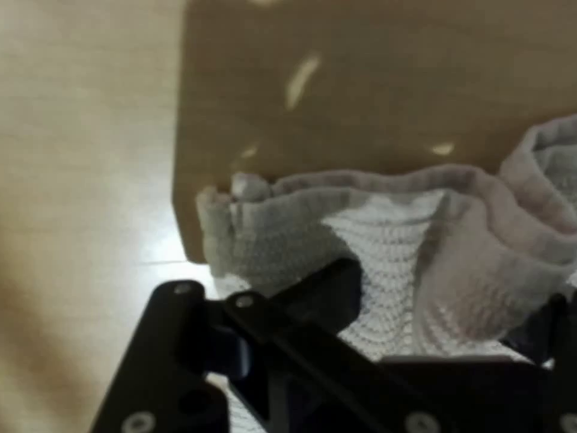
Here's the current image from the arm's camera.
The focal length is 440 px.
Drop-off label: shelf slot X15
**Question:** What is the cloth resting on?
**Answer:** A wood-look surface

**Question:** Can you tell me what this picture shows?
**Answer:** A black robotic gripper is at a bunched, light-coloured cloth on a pale wood-look surface, with a darker brown area beyond it.

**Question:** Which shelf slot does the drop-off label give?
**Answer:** The label gives shelf slot X15.

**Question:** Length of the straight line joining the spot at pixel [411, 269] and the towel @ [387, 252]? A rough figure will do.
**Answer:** 11 mm

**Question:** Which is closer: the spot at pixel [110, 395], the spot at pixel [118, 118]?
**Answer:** The spot at pixel [110, 395]

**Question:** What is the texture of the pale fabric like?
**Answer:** Ribbed or waffle-like

